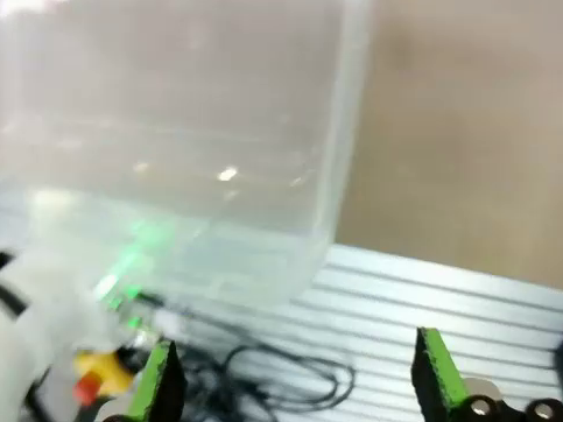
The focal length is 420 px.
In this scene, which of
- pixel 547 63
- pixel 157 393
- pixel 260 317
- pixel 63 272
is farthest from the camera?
pixel 260 317

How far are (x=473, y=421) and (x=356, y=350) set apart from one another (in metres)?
0.436

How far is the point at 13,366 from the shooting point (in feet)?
1.048

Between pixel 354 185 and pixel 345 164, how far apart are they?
0.047ft

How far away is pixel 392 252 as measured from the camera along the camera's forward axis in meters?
0.268

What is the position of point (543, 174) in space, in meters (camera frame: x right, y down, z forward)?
(0.155, -0.025, 0.218)

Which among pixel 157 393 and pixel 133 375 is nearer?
pixel 157 393

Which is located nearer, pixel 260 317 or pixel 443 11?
pixel 443 11

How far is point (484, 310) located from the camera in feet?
1.406

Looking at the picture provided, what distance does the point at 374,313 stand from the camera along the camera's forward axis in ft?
1.531

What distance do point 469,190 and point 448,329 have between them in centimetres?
27.3

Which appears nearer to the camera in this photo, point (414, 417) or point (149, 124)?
point (149, 124)

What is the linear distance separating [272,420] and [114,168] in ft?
1.527

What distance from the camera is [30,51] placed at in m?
0.277

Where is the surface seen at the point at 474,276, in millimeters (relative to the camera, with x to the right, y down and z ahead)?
(206, 67, 415)

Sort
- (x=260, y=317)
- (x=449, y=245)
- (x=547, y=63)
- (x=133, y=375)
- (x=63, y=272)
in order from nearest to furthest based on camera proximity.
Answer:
(x=547, y=63), (x=449, y=245), (x=63, y=272), (x=260, y=317), (x=133, y=375)

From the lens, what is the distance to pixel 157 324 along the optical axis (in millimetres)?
511

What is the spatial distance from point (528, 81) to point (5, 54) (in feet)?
1.248

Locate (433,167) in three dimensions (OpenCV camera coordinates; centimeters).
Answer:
(8.9, -2.7, 23.7)

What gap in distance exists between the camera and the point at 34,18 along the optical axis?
26.4 cm

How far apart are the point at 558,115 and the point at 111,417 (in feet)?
0.830

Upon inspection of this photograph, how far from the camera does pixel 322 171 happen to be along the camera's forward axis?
0.258 metres

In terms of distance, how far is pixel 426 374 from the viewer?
0.113 m
